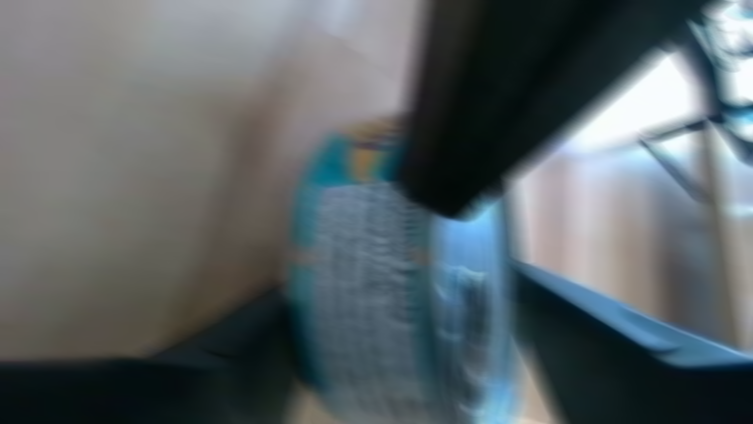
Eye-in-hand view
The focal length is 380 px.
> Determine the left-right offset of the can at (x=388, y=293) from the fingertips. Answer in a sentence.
The lateral move that lines the hand up with the can at (x=388, y=293) is 1.0 centimetres to the left.
